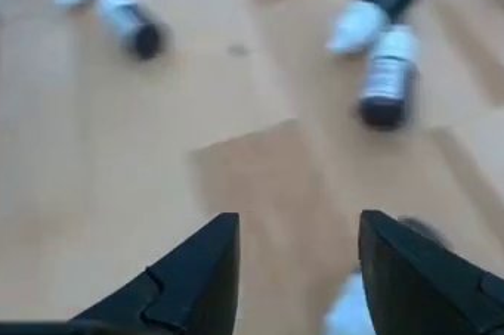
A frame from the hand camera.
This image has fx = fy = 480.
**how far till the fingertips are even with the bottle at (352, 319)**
1.2 cm more.

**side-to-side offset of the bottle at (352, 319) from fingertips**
From here, 1.6 cm right.

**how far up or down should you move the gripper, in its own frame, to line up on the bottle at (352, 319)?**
The gripper should go 3.4 cm down.

